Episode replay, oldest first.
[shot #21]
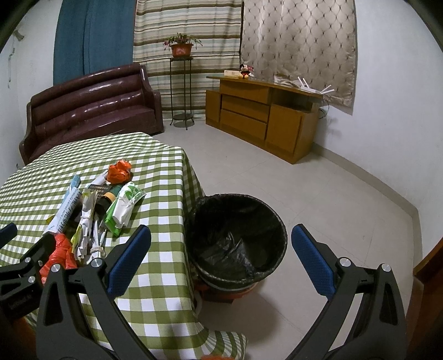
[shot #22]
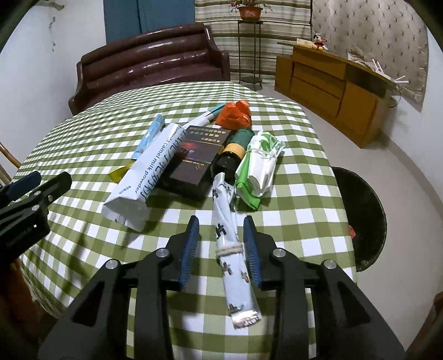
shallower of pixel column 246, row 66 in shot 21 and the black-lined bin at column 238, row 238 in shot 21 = the black-lined bin at column 238, row 238 in shot 21
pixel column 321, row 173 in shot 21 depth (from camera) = 1383 millimetres
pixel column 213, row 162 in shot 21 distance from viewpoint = 1441 millimetres
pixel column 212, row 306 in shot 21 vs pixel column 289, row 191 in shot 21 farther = pixel column 289, row 191 in shot 21
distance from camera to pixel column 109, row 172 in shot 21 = 245 millimetres
